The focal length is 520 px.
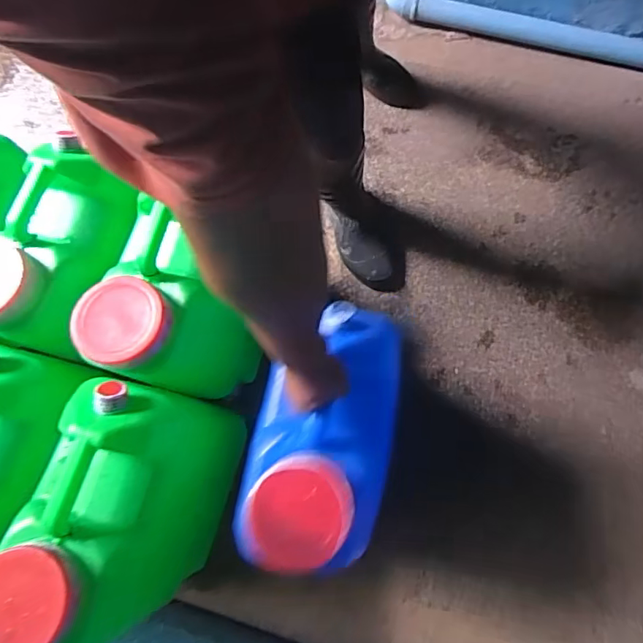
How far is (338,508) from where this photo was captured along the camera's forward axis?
24.69 inches

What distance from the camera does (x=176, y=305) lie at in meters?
0.746

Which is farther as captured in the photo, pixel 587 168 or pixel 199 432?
pixel 587 168

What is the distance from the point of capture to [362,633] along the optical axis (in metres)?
1.006

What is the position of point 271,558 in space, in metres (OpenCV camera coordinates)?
(-0.054, 0.266, 0.620)

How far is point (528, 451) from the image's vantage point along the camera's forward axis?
1.010 metres

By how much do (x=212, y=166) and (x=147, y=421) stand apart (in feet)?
1.707

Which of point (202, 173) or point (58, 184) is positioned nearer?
point (202, 173)

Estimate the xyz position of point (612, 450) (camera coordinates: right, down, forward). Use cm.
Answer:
(57.4, 25.2, 99.9)

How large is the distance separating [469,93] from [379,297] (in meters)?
0.584

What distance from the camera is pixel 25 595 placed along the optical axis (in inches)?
26.10

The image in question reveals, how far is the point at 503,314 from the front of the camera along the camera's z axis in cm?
108.6

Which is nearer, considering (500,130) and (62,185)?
(62,185)

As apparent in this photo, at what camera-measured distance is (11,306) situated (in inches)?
29.82

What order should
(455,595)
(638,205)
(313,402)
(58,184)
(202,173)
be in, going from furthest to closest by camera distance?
(638,205) → (455,595) → (58,184) → (313,402) → (202,173)

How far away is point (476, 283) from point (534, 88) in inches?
21.31

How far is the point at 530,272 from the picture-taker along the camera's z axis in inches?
43.01

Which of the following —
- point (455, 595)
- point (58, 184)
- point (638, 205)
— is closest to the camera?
point (58, 184)

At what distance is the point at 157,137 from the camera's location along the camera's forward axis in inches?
9.76

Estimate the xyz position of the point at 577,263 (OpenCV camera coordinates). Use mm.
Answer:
(567, -129, 1092)

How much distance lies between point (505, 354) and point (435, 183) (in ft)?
1.395

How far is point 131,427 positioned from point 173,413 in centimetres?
8.2

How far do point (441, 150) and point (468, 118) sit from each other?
10.2cm
